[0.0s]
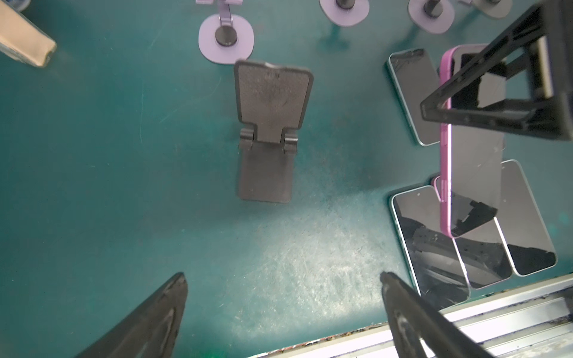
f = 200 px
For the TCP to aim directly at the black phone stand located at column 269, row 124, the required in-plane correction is 12mm left and 33mm up.
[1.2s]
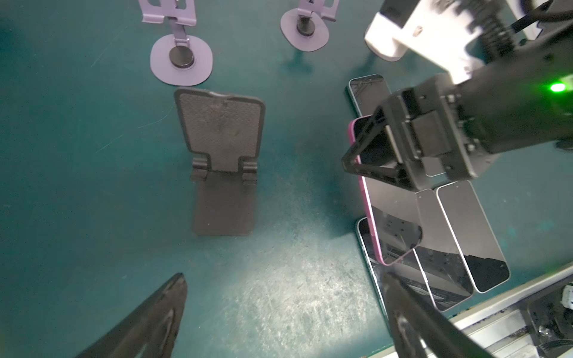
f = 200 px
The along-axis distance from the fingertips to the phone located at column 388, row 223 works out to 99mm.
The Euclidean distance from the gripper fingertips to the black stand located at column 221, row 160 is 144mm.
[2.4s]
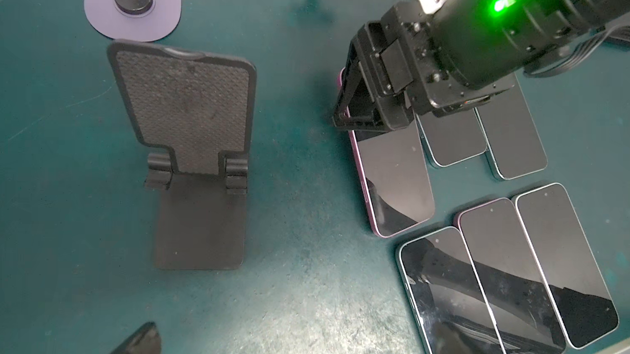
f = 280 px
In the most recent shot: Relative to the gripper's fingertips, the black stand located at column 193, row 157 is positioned 66mm left, 15mm up and 116mm forward.
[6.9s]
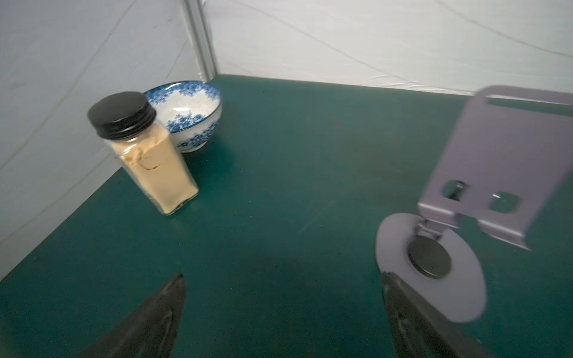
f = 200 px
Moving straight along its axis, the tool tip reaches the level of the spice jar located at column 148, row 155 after 97mm.
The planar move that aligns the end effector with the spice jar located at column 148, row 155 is 111mm left and 23mm up.
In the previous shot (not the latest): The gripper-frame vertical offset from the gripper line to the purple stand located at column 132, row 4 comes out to 106mm up.
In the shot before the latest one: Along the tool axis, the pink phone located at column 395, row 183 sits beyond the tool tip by 184mm.
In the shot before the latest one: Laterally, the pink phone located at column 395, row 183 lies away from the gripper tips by 100mm right.
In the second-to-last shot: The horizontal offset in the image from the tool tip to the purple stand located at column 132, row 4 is 147mm left.
